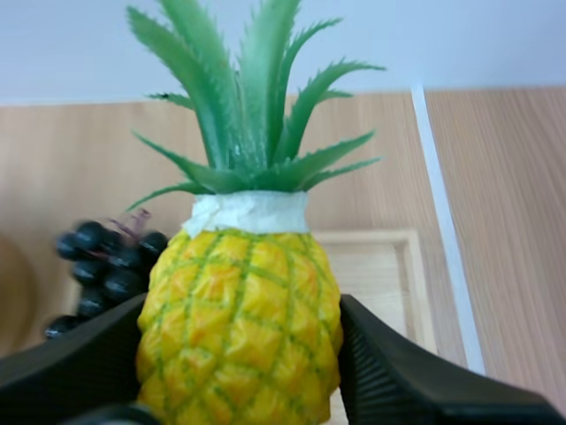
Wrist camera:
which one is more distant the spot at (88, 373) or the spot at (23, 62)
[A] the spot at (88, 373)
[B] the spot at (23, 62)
[B] the spot at (23, 62)
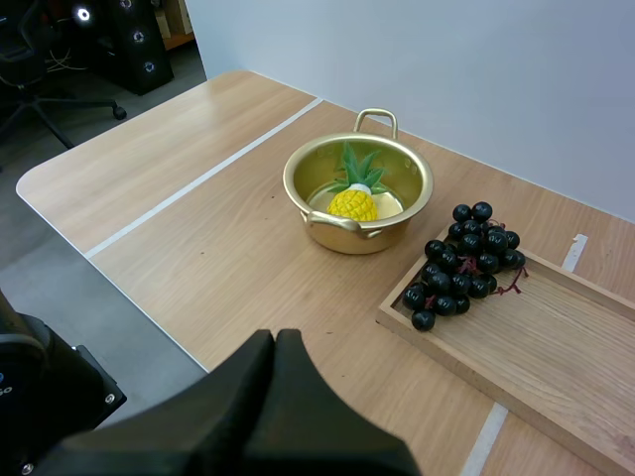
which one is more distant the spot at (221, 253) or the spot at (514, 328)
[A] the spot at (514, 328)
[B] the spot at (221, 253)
[B] the spot at (221, 253)
